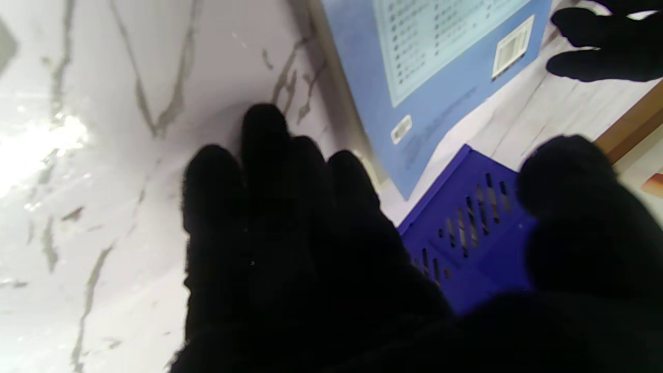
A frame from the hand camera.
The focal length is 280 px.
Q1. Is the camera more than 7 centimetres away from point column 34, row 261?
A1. yes

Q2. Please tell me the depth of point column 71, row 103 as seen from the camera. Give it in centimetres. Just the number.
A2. 7.8

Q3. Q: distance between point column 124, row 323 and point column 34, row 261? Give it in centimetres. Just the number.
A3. 5.4

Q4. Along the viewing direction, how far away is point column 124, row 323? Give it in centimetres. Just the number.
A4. 13.0

